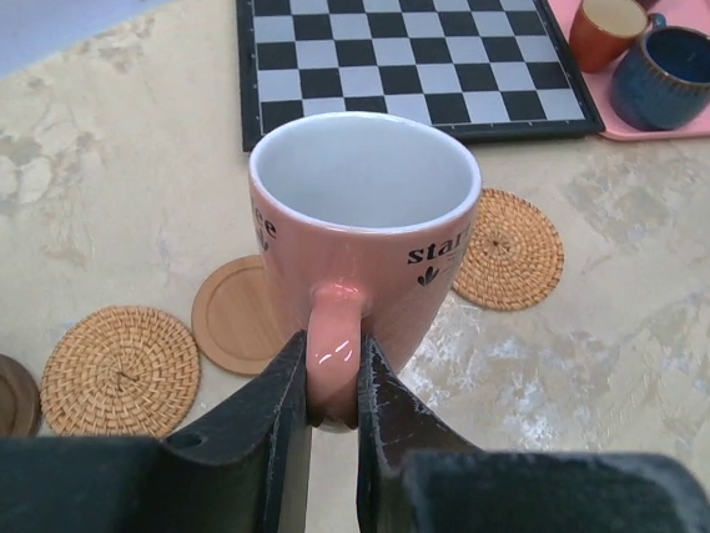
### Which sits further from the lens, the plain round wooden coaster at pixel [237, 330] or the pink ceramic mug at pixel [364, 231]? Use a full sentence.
In this photo, of the pink ceramic mug at pixel [364, 231] and the plain round wooden coaster at pixel [237, 330], the more distant one is the plain round wooden coaster.

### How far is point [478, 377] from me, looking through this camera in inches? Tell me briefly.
The range from the camera to point [478, 377] is 13.4 in.

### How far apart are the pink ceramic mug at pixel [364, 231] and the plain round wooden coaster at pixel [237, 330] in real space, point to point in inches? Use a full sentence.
In the real scene, the pink ceramic mug at pixel [364, 231] and the plain round wooden coaster at pixel [237, 330] are separated by 9.4 in, point to point.

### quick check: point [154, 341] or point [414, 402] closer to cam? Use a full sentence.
Comparing point [154, 341] and point [414, 402], the smaller distance from the camera belongs to point [414, 402].

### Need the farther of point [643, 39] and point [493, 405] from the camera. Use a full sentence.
Comparing point [643, 39] with point [493, 405], the object at greater depth is point [643, 39].

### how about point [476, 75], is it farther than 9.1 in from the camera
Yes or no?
Yes.

